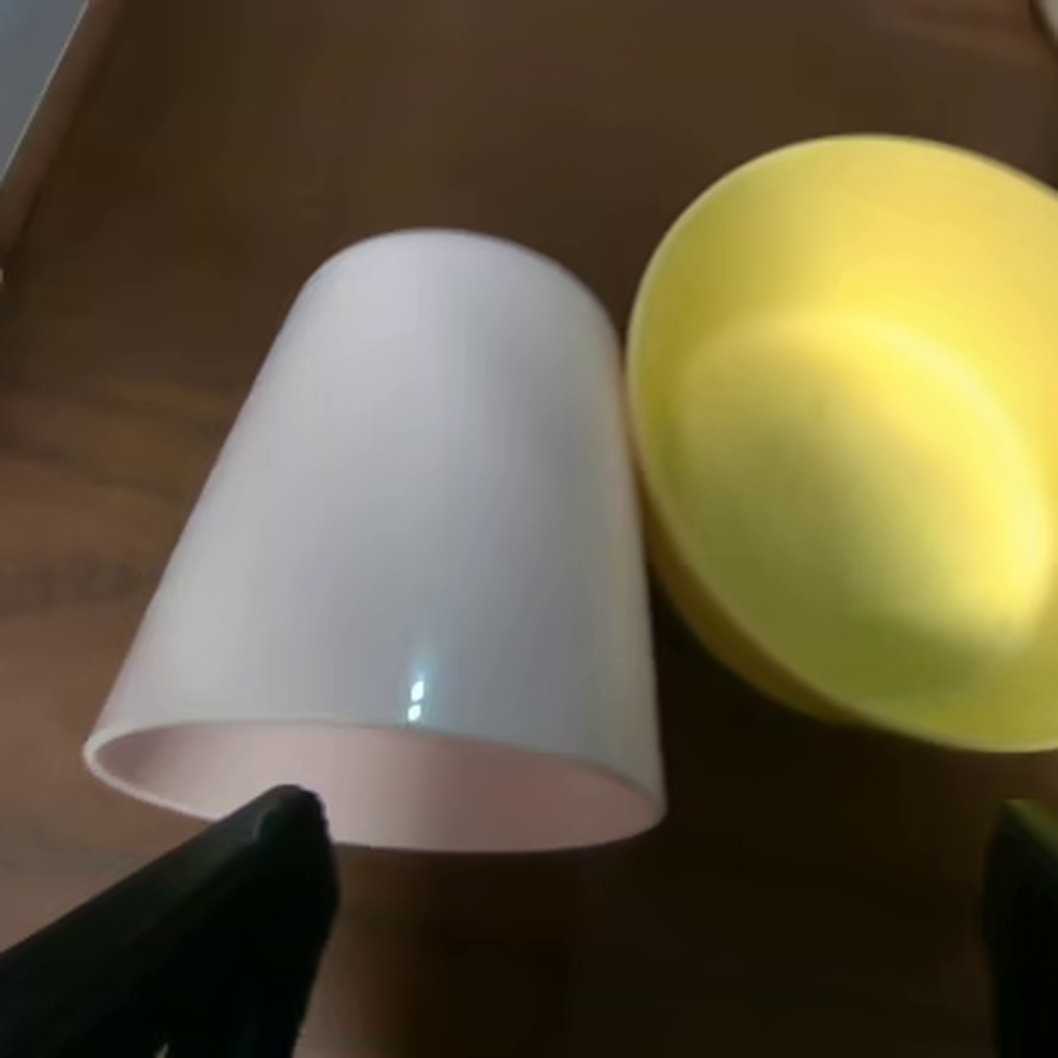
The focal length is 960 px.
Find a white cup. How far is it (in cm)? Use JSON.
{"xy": [389, 659], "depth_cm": 10.8}
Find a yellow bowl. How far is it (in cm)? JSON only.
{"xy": [941, 471], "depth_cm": 21.5}
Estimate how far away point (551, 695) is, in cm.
11.5
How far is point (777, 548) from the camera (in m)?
0.199
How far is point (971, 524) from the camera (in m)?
0.211
